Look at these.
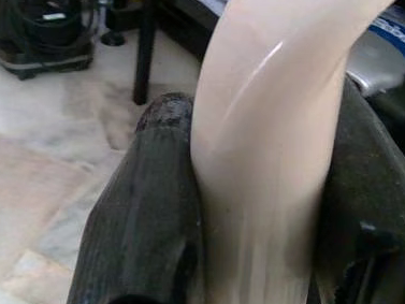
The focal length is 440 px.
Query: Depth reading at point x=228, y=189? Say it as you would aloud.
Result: Sixty-three millimetres
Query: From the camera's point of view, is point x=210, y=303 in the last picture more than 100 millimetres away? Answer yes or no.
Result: No
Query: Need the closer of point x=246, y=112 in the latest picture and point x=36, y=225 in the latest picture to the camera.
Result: Point x=246, y=112 in the latest picture
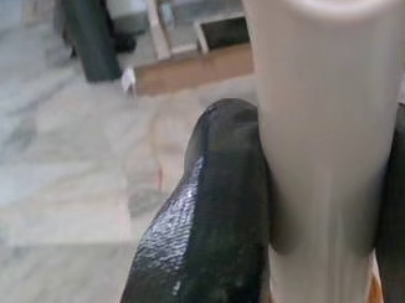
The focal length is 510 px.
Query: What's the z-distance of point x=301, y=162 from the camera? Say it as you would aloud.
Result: Seventy-three millimetres
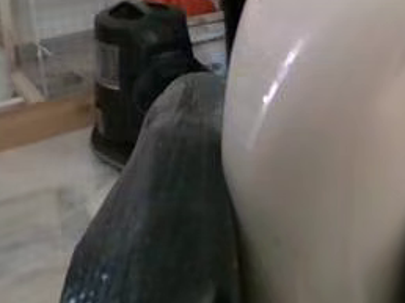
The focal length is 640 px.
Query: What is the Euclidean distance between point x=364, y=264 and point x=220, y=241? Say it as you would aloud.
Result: Fifteen millimetres
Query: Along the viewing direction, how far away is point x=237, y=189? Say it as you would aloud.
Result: Sixty-three millimetres
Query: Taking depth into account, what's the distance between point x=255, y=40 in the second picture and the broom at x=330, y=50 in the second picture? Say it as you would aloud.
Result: Eleven millimetres
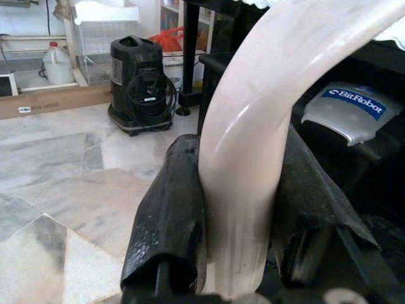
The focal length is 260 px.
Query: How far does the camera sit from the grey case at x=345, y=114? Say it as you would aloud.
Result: Six hundred twenty-nine millimetres
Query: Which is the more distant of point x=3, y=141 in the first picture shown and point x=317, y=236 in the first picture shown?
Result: Point x=3, y=141 in the first picture shown
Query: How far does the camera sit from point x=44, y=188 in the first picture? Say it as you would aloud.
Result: Nine hundred fifty-seven millimetres
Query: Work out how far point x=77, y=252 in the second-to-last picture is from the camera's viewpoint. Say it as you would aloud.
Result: Sixty-seven millimetres
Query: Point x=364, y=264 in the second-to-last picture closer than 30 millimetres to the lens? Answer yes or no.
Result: No
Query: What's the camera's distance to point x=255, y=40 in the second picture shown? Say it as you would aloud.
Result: Sixty-five millimetres
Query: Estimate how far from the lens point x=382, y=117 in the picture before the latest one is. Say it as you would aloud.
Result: Fifty-six millimetres
